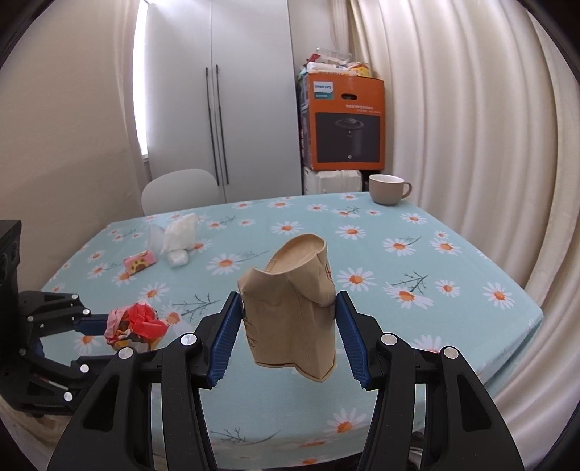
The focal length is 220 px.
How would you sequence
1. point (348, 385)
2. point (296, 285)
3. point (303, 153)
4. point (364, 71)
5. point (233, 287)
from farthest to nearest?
1. point (303, 153)
2. point (364, 71)
3. point (233, 287)
4. point (348, 385)
5. point (296, 285)

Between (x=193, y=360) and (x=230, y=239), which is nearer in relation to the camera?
(x=193, y=360)

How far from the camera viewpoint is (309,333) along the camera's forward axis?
111mm

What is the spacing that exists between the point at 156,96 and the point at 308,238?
152.7 cm

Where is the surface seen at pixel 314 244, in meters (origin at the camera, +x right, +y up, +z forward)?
(0.015, -0.001, 0.115)

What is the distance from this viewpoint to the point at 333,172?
3.672 feet

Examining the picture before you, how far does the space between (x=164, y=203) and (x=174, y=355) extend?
3.480ft

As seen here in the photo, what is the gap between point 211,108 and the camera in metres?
1.123

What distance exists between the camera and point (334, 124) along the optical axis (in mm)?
1004

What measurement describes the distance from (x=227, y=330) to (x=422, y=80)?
3.671 ft

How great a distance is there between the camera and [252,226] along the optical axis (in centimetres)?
48.7

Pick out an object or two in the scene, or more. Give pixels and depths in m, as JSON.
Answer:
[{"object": "bench", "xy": [453, 232], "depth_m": 0.396}, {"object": "tissue", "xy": [181, 232], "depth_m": 0.368}]

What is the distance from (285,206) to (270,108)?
92.3cm

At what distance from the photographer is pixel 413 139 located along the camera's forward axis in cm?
86.1

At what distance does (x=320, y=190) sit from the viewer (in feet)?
3.753

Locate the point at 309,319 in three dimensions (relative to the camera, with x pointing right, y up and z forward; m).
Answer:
(0.013, -0.039, 0.108)

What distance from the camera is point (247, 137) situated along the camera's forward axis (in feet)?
4.075

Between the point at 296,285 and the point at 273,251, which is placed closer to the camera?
the point at 296,285
